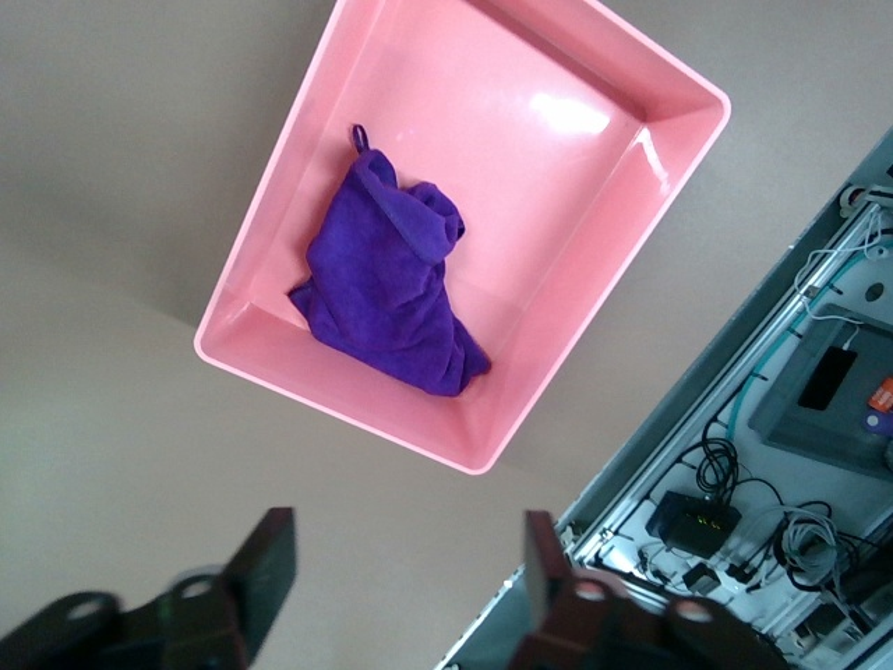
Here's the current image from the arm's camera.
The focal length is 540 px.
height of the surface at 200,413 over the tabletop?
0.0cm
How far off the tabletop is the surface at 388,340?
2.5cm
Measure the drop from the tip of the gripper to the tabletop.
32.8cm
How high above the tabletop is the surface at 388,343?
2.4cm
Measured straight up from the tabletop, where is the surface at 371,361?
1.6cm
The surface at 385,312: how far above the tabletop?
2.6cm
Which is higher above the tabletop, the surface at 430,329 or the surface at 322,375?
The surface at 322,375
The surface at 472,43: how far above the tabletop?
0.0cm
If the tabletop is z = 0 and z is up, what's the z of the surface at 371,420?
8.9cm
